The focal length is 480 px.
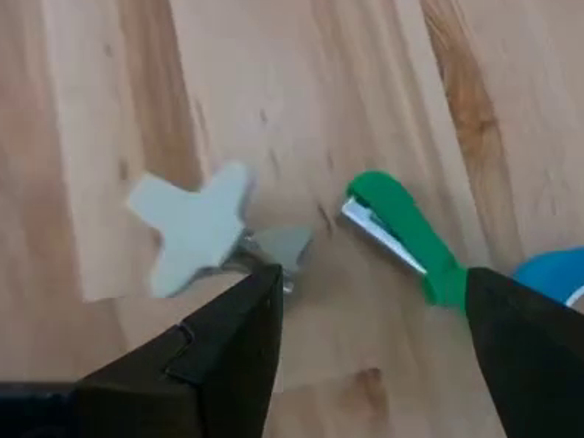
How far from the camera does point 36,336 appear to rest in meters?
0.156

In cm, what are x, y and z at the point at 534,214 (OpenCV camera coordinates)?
(8.4, -0.2, 15.8)

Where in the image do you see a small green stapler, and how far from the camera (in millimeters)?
(401, 235), 149 millimeters

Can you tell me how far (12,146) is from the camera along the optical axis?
16.6 centimetres

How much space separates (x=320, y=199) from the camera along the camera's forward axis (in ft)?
0.528

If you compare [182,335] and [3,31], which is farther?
[3,31]

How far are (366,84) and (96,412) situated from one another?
148 millimetres

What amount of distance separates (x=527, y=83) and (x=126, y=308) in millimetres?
158

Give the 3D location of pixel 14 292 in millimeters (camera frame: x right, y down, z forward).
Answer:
(-87, 23, 158)

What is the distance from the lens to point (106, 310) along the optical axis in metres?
0.157

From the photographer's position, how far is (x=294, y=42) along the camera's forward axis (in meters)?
0.170

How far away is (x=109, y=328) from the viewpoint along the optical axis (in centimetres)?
15.6

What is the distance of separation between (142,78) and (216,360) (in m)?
0.129

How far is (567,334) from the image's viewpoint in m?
0.069

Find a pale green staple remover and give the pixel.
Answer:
[207,221]

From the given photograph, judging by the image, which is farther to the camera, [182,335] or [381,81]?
[381,81]

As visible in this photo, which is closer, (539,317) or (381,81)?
(539,317)

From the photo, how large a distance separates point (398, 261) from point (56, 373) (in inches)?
4.46

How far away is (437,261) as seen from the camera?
0.487 feet
